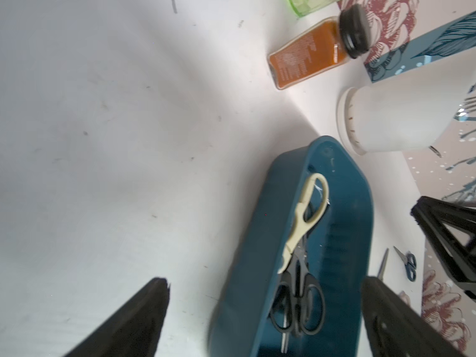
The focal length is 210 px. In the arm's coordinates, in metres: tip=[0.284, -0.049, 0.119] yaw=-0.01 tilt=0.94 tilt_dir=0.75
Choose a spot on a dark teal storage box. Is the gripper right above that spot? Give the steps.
Dark teal storage box: at (244, 335)
Going straight down, the gripper lands at: (171, 244)
Gap right in the image ≈ 0.033 m
Gap up in the image ≈ -0.055 m
Image right, in the arm's axes = (cos(yaw), sin(yaw)) = (cos(-0.01), sin(-0.01)) = (1.000, -0.010)
Image up, in the arm's axes = (-sin(yaw), cos(yaw)) = (0.010, 1.000)
Move = gap right × image right + gap up × image up = 0.033 × (1.000, -0.010) + (-0.055) × (0.010, 1.000) = (0.032, -0.055) m
Goal = tip + move = (0.284, -0.049) + (0.032, -0.055) = (0.316, -0.104) m
Distance to move = √(0.032² + (-0.055)²) = 0.064 m
Lined up (within 0.02 m)? 0.064 ≥ 0.02, so no
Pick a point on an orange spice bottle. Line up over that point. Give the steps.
Orange spice bottle: at (337, 40)
Going straight down, the gripper lands at: (171, 244)
Gap right in the image ≈ 0.111 m
Gap up in the image ≈ 0.175 m
Image right, in the arm's axes = (cos(yaw), sin(yaw)) = (cos(-0.01), sin(-0.01)) = (1.000, -0.010)
Image up, in the arm's axes = (-sin(yaw), cos(yaw)) = (0.010, 1.000)
Move = gap right × image right + gap up × image up = 0.111 × (1.000, -0.010) + 0.175 × (0.010, 1.000) = (0.113, 0.174) m
Goal = tip + move = (0.284, -0.049) + (0.113, 0.174) = (0.397, 0.125) m
Distance to move = √(0.113² + 0.174²) = 0.207 m
Lined up already (within 0.02 m)? 0.207 ≥ 0.02, so no
